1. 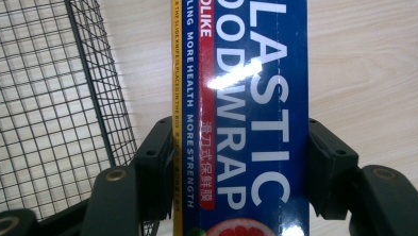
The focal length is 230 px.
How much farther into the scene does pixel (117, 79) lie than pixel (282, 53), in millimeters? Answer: Around 142 millimetres, I think.
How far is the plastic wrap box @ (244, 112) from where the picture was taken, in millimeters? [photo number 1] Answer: Estimated at 79 millimetres.
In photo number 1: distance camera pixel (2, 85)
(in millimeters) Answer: About 217 millimetres.
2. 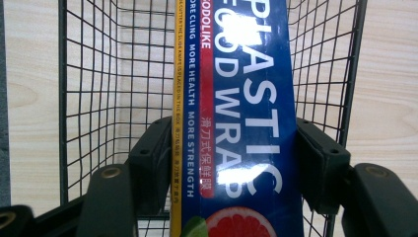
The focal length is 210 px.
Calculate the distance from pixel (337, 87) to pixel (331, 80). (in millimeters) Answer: Looks like 9 millimetres.
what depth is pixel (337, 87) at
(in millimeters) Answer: Approximately 194 millimetres.
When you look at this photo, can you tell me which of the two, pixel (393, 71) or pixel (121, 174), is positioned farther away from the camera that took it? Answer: Pixel (393, 71) sits farther back.
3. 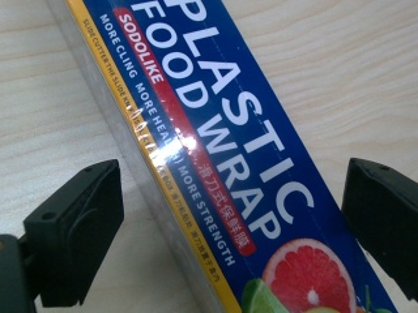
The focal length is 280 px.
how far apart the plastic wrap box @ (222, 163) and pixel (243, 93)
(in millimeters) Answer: ~25 millimetres
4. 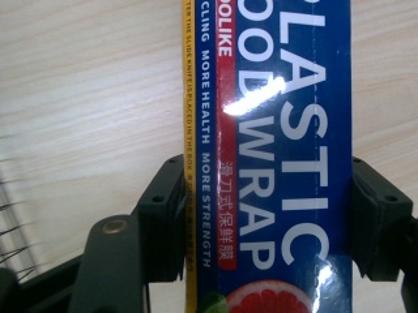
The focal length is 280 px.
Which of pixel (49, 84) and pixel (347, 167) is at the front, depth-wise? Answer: Pixel (347, 167) is nearer the lens.
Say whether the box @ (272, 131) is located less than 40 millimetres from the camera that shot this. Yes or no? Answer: no
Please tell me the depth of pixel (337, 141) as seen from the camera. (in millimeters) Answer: 79 millimetres from the camera.
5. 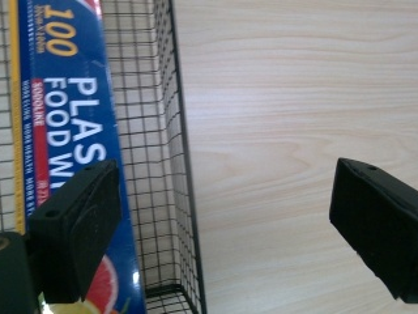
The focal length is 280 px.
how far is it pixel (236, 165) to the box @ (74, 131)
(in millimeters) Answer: Estimated: 158 millimetres.
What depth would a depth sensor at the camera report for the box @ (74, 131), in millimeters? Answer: It's roughly 141 millimetres from the lens.
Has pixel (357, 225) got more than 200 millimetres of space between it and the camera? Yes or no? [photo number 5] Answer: no
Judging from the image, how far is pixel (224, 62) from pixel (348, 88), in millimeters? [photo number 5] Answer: Close to 142 millimetres.
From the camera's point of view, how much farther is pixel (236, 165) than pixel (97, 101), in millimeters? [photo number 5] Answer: 118 millimetres.
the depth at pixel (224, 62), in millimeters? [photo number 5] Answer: 266 millimetres, roughly.
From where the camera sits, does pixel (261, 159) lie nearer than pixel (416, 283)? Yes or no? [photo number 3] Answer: no
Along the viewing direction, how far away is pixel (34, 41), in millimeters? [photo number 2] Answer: About 167 millimetres from the camera.
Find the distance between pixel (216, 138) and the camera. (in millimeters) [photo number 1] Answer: It's about 77 millimetres away.
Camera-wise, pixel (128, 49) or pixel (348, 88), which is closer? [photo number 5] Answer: Pixel (128, 49) is closer.
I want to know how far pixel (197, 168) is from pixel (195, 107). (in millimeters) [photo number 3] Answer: Close to 19 millimetres.
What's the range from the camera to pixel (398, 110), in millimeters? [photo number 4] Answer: Its depth is about 175 millimetres.
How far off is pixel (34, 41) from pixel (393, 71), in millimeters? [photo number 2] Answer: Close to 312 millimetres.
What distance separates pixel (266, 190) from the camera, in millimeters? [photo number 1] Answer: 78 millimetres, roughly.
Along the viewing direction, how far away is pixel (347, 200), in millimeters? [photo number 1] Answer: It's 73 millimetres away.
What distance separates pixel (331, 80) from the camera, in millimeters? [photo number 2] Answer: The camera is 193 millimetres from pixel (331, 80).
